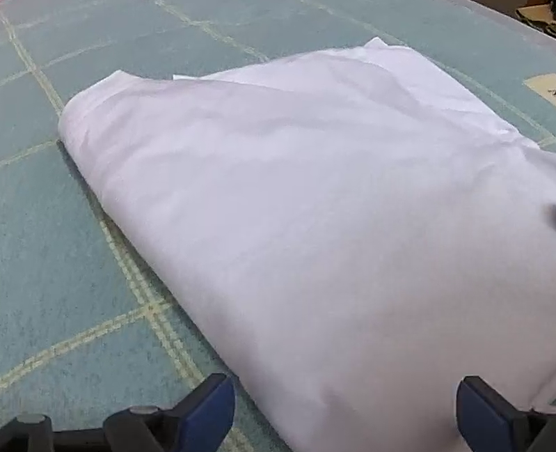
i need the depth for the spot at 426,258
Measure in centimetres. Around 21.6 cm.
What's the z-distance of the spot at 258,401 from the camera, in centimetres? I'd estimate 17.5 cm.
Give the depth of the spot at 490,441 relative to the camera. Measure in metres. 0.105 m from the camera.
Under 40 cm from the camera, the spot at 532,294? yes
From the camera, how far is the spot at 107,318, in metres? Somewhere near 0.208 m.
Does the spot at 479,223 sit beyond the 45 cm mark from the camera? no
